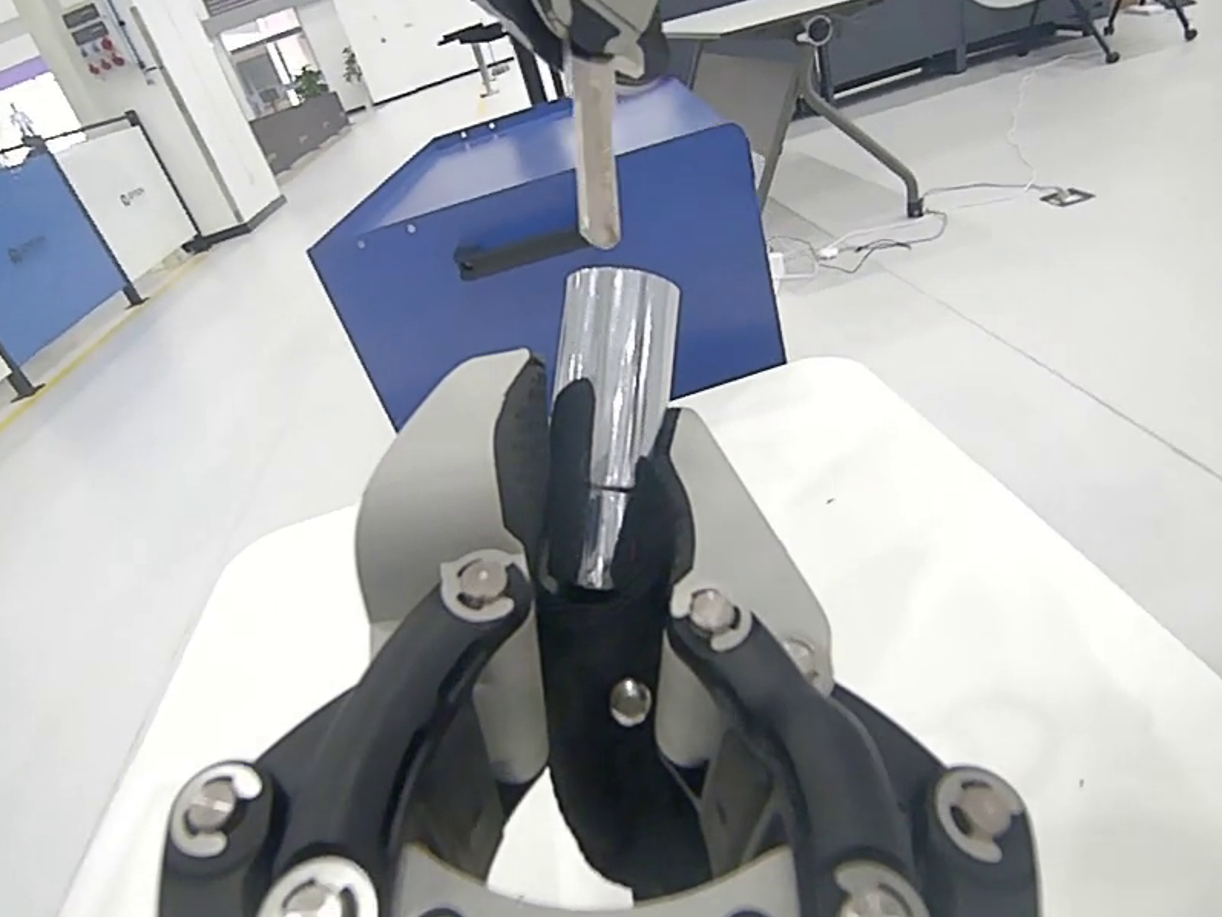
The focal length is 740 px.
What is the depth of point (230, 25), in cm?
625.3
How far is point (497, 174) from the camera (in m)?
0.742
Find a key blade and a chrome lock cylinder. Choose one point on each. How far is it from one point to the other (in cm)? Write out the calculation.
Key blade: at (595, 160), depth ≈ 13.7 cm
Chrome lock cylinder: at (607, 417), depth ≈ 11.3 cm
Offset in the image plane ≈ 4.9 cm
Depth offset = 13.7 − 11.3 = 2.4 cm
Distance = √(offset in the image plane² + depth offset²) = √(4.9² + 2.4²) = 5.5 cm
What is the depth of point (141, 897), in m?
0.347
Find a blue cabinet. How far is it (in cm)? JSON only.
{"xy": [545, 235], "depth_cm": 64.4}
